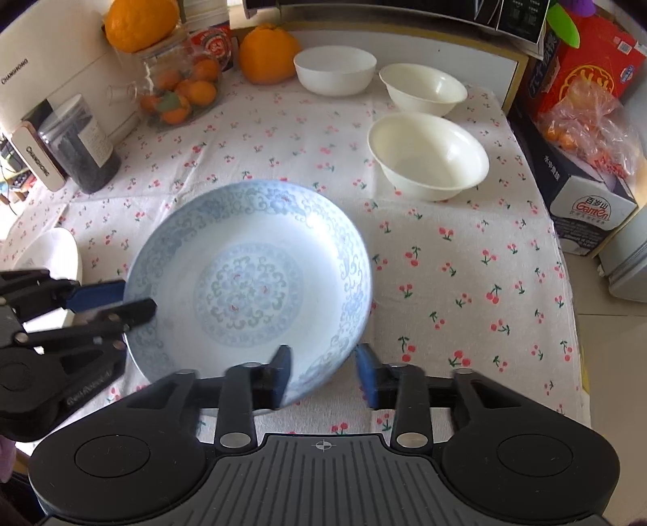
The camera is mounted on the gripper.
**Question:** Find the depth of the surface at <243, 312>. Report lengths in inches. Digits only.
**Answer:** 8.0

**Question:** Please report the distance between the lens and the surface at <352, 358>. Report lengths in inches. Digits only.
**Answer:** 8.0

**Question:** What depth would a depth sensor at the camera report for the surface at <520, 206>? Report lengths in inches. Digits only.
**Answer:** 10.3

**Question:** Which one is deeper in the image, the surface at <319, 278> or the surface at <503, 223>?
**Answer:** surface at <503, 223>

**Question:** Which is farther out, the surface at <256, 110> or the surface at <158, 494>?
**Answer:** surface at <256, 110>

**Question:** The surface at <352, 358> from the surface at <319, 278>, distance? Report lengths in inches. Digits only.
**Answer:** 2.4

